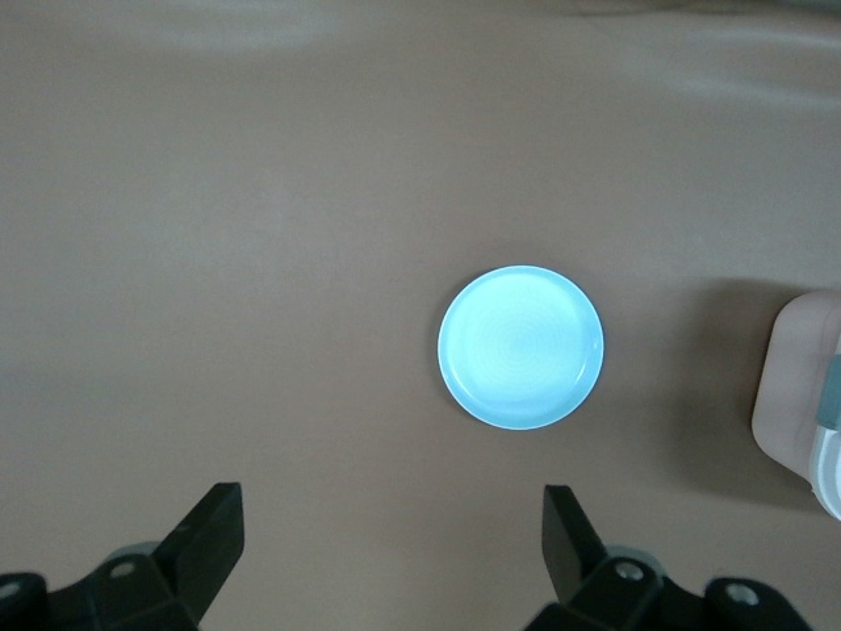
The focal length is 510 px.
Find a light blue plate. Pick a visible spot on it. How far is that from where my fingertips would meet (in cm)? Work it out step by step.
Where the fingertips would meet: pixel (392, 513), depth ≈ 16.4 cm
Light blue plate: pixel (521, 341), depth ≈ 58.6 cm
Forward = object depth - fingertip depth = 58.6 - 16.4 = 42.2 cm
Right of the fingertips ≈ 12.1 cm
Down from the fingertips ≈ -3.9 cm
Straight-line distance = √(forward² + right² + down²) = √(42.2² + 12.1² + (-3.9)²) = 44.1 cm
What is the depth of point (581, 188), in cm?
57.8
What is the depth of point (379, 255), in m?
0.59
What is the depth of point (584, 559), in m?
0.11
